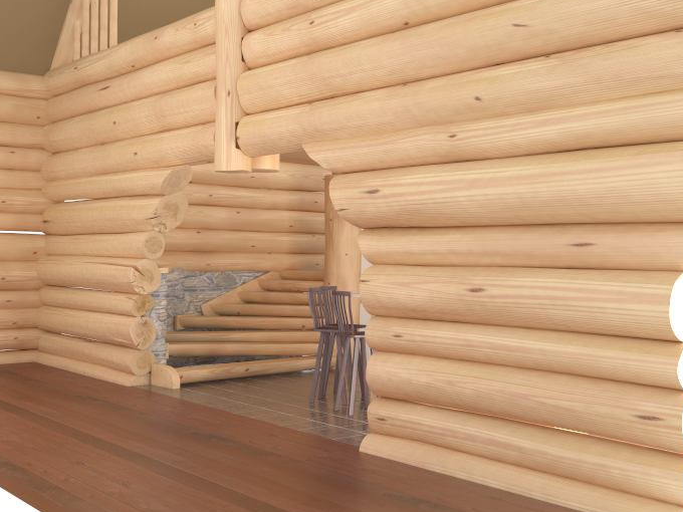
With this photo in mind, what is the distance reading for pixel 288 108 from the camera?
349 inches

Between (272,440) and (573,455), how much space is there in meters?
2.96

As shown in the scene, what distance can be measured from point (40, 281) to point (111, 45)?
12.6ft

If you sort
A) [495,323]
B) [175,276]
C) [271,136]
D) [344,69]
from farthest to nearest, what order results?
[175,276] → [271,136] → [344,69] → [495,323]

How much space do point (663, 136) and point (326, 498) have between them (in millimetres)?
3315

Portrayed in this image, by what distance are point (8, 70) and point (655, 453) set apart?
11.0 metres

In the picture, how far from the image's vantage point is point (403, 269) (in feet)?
24.8

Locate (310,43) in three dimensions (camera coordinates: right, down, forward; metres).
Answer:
(-0.30, -2.06, 8.67)

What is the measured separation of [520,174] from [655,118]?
1.05 m

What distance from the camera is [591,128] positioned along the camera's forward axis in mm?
6167

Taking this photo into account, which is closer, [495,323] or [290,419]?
[495,323]

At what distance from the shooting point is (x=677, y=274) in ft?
18.9

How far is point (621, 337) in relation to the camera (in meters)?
6.07

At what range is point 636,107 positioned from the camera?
593 centimetres

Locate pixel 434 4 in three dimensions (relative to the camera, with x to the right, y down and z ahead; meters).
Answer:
(0.76, -2.07, 7.40)

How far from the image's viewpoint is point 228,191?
1355cm

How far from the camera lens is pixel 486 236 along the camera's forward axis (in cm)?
696

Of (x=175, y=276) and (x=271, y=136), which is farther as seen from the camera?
(x=175, y=276)

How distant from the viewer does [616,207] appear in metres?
5.99

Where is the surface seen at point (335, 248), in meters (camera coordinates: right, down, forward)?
(-0.08, -0.11, 13.30)

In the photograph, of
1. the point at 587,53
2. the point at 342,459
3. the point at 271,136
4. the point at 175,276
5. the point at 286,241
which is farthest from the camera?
the point at 286,241

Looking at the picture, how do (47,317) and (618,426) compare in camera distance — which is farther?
(47,317)

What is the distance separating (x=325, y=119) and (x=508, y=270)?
8.17 ft
